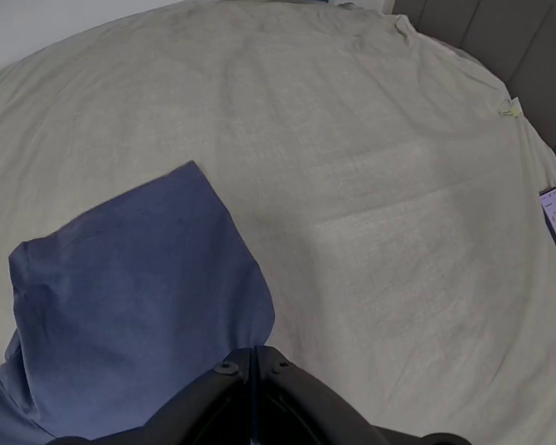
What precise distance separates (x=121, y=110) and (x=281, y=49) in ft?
0.775

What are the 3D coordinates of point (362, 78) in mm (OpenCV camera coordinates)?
(111, -187, 300)

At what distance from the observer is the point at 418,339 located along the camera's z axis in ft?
0.491

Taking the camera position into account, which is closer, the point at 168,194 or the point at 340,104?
the point at 168,194

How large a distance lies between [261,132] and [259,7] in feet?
1.637

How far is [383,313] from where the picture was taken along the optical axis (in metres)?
0.157

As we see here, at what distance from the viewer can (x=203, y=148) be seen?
0.209 metres

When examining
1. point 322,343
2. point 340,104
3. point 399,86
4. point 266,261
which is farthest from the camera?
point 399,86

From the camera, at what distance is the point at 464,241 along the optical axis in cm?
19.0

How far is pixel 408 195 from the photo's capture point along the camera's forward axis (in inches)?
8.09

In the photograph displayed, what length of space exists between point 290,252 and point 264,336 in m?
0.057

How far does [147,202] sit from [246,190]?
0.074 metres

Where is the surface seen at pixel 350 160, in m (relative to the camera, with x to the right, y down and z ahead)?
(0.062, -0.054, 0.218)

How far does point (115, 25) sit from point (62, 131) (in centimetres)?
45.9

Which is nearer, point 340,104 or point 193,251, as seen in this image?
point 193,251

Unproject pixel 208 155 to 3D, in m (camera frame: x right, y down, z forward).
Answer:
(-0.056, -0.055, 0.206)

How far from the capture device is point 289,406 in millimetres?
65

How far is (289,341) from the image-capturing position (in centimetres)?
14.3

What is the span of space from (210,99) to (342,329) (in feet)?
0.792

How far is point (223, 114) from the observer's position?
235mm

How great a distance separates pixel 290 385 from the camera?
2.78 inches

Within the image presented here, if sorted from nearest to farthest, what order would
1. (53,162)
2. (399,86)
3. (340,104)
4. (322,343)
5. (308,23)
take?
(322,343) < (53,162) < (340,104) < (399,86) < (308,23)

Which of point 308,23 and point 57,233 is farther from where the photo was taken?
point 308,23
